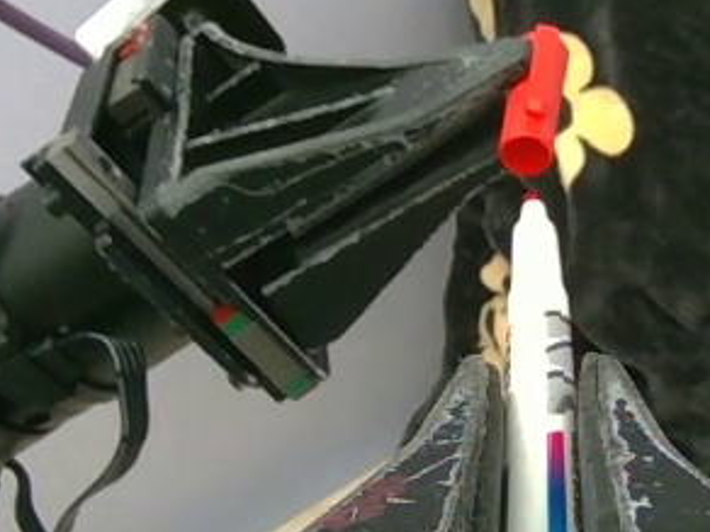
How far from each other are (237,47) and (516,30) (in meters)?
0.426

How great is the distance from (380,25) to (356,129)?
63.2 cm

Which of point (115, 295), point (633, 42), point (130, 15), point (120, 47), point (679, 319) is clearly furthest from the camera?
point (633, 42)

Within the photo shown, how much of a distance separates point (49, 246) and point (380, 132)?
8.9cm

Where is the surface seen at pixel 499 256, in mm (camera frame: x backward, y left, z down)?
(-698, -97, -6)

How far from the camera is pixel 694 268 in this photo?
1.832 feet

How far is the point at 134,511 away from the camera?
790mm

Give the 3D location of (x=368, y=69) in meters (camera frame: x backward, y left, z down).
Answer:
(-0.257, -0.004, -0.047)

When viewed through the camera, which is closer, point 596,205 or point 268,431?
point 596,205

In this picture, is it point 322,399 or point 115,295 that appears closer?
point 115,295

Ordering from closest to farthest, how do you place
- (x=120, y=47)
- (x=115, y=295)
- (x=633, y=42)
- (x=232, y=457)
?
(x=115, y=295) → (x=120, y=47) → (x=633, y=42) → (x=232, y=457)

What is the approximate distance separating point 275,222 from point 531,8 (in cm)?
47.7

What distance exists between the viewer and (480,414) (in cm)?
11.3

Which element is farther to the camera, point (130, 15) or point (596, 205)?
point (596, 205)

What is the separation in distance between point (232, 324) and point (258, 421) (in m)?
0.609

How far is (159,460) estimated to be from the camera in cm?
79.6

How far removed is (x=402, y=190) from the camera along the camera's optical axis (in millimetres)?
236

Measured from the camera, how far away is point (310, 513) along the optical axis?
0.878 meters

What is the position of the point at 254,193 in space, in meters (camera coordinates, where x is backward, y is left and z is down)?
(-0.230, 0.020, -0.015)

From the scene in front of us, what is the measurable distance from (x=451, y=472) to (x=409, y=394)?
85.6 cm

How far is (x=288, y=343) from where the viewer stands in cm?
25.0

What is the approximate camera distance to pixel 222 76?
300mm

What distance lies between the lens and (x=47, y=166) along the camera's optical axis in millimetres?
232
